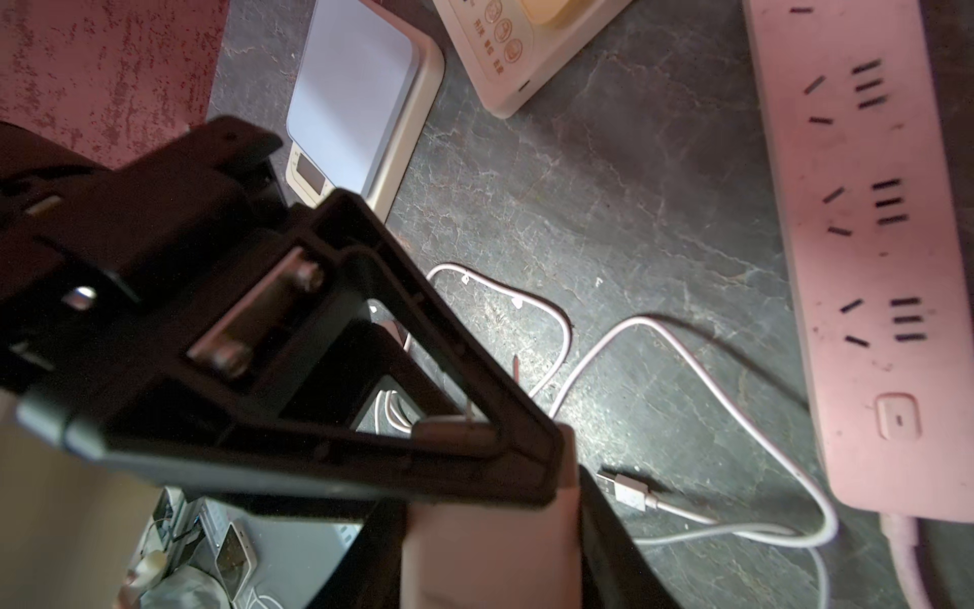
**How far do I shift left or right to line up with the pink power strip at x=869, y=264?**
right: 15.1 centimeters

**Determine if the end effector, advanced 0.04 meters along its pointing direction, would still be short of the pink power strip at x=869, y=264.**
yes

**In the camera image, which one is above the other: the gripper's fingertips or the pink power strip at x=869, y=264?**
the pink power strip at x=869, y=264

